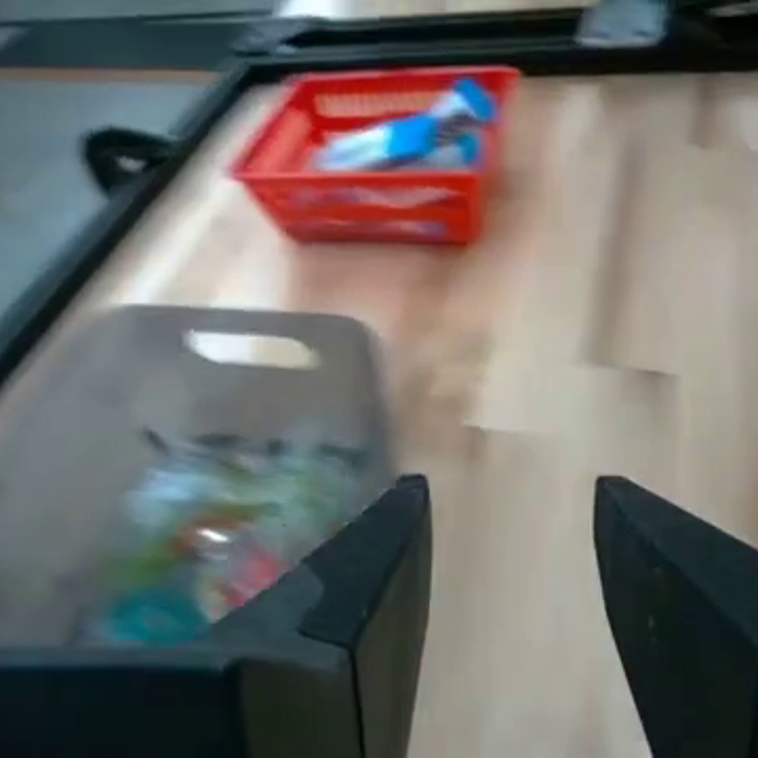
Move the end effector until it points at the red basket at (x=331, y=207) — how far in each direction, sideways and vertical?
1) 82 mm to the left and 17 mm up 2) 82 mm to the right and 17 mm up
1
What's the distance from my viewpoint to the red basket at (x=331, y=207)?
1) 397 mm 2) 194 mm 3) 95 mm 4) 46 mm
1
